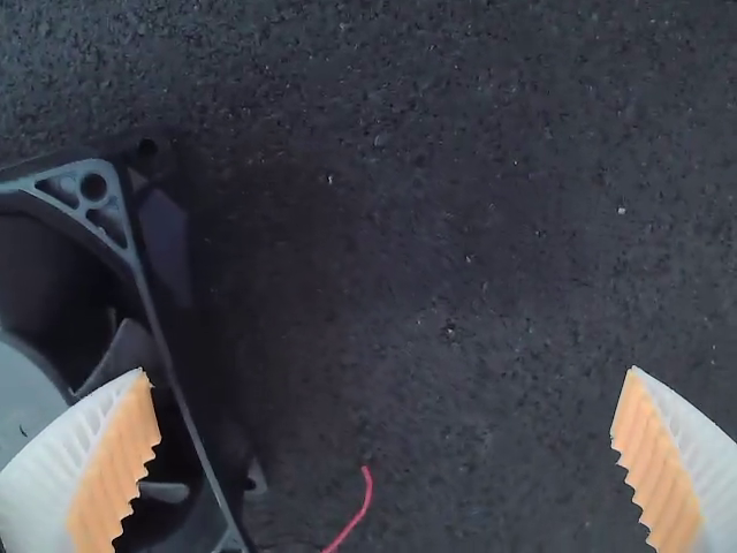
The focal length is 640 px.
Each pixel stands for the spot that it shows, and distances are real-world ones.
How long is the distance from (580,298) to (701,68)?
6.0 cm

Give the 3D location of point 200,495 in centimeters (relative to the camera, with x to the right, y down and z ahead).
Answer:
(-3.6, 4.2, 11.9)

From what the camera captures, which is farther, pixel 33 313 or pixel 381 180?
pixel 381 180

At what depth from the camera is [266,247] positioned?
125mm

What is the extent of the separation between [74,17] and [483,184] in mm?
91

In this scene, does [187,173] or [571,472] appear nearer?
[187,173]

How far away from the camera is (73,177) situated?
85 mm

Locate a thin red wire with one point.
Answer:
(354, 522)

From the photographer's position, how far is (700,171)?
0.122 meters

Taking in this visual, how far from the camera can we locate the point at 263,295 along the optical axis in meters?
0.129

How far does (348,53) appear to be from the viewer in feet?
0.363

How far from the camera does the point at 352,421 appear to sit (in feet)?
0.464

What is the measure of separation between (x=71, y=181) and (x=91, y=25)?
0.042 meters

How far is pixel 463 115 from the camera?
0.382 feet

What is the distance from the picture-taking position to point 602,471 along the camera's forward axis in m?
0.153

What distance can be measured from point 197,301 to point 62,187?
48 millimetres

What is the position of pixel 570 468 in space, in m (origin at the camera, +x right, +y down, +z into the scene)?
(0.050, 0.046, 0.151)
